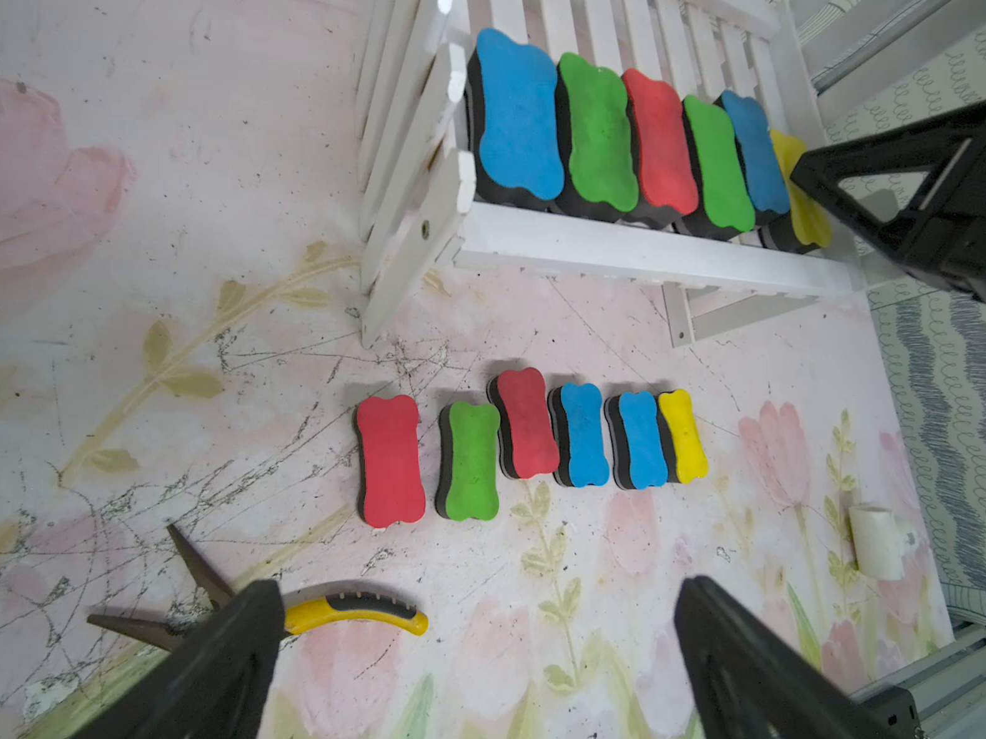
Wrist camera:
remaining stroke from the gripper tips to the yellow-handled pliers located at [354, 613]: 9 centimeters
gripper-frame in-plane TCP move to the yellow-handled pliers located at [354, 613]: left 7 centimeters, down 13 centimeters
